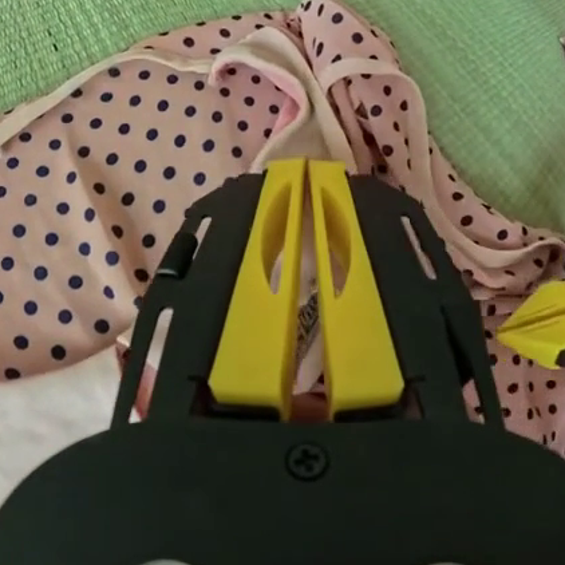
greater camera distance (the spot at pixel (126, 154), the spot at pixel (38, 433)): the spot at pixel (126, 154)
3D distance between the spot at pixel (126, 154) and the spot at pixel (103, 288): 80 mm
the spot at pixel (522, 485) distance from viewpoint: 50 mm
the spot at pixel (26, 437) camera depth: 162 mm
